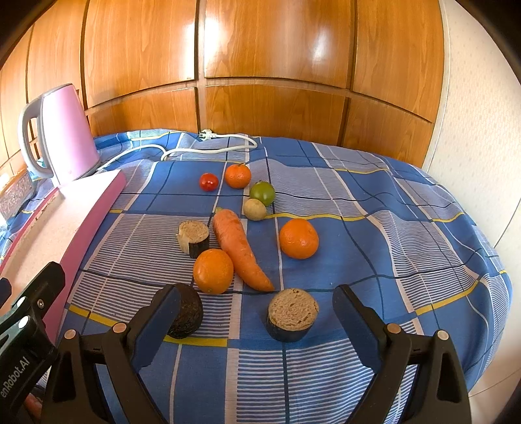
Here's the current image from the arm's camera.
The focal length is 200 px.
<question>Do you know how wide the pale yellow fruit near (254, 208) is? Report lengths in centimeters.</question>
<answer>2.6 cm.</answer>
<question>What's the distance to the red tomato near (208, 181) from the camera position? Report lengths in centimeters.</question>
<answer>27.8 cm.</answer>
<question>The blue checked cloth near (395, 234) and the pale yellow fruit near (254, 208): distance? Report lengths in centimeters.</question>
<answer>18.6 cm.</answer>
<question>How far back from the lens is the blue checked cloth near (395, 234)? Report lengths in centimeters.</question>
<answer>21.5 cm.</answer>
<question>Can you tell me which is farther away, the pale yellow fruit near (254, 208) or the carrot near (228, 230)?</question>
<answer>The pale yellow fruit.</answer>
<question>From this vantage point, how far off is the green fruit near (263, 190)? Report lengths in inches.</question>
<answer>9.8 in.</answer>
